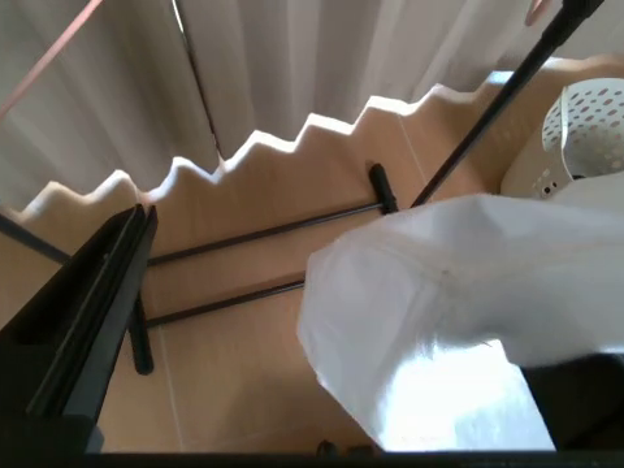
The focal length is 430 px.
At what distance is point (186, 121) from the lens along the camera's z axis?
1.013 metres

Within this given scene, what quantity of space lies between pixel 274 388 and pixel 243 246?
0.383 metres

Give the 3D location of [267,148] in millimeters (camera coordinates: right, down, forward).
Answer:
(-138, -258, 1275)

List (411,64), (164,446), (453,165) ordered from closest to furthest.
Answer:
(453,165) → (164,446) → (411,64)

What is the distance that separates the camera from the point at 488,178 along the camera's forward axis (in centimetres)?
129.1

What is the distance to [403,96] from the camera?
4.239ft

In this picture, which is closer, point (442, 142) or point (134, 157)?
point (134, 157)

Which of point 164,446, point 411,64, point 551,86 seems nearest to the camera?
point 164,446

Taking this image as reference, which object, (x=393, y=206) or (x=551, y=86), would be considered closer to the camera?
(x=393, y=206)

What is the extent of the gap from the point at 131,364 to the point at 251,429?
0.347 meters

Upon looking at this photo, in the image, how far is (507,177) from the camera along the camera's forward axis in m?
1.239

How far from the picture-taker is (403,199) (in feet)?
4.081

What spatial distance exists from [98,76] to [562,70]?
140.6cm

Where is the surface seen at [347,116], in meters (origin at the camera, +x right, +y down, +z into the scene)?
(0.101, -0.345, 1.254)

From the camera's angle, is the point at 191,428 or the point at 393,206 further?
the point at 393,206

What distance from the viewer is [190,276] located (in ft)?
3.715

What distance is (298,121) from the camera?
1211 mm

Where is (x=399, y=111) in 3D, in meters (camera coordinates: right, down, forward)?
(0.269, -0.383, 1.341)

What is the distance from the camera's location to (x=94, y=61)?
77.5 cm

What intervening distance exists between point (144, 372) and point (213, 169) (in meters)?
0.589

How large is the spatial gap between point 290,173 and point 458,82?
572 millimetres

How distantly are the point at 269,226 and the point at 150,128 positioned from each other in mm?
409

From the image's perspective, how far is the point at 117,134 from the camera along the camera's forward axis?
96.1 cm
